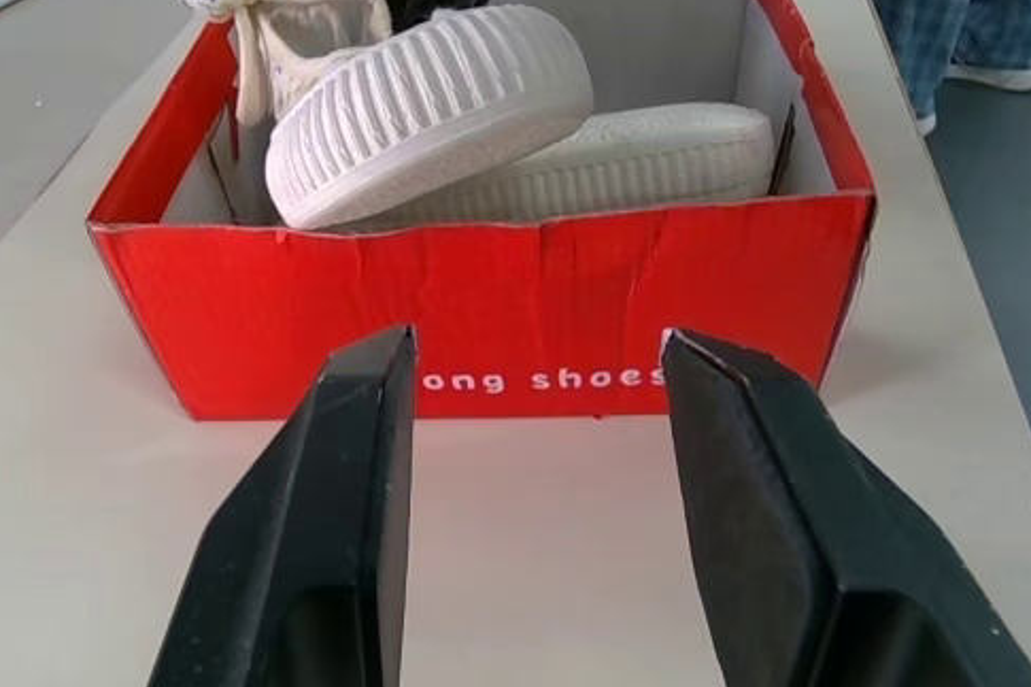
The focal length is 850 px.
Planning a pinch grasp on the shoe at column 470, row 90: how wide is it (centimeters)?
3.5 cm.
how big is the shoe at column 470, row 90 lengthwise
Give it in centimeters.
7.8 cm.
